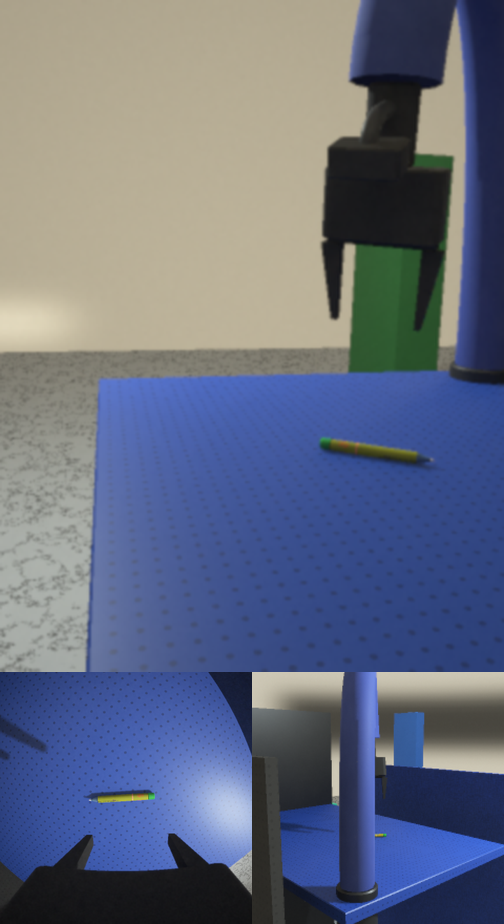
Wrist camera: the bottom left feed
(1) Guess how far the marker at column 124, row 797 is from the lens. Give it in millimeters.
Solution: Roughly 257 millimeters from the viewpoint.
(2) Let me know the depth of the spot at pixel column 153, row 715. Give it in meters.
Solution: About 0.222 meters from the camera.
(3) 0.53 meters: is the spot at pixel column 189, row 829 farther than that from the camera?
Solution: no
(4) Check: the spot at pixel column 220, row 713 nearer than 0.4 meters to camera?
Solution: yes
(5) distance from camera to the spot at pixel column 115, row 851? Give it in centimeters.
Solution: 30.9 centimeters or so.
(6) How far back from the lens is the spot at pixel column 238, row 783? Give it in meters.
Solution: I'd estimate 0.266 meters.
